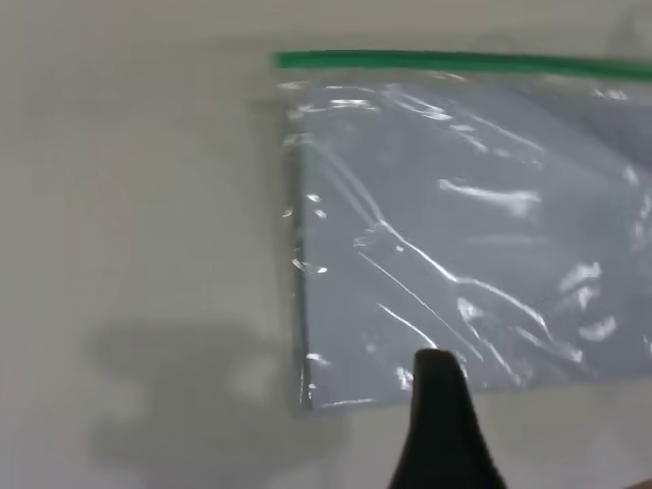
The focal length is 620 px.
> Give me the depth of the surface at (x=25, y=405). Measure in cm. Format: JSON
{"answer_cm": 39.4}
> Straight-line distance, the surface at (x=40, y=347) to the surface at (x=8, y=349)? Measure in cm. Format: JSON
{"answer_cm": 2.0}
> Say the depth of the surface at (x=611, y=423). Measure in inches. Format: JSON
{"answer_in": 18.2}
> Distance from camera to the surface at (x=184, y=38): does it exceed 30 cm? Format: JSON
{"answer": true}
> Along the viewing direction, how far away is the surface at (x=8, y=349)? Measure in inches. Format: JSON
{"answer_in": 15.6}
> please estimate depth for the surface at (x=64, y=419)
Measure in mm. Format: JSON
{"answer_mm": 393}
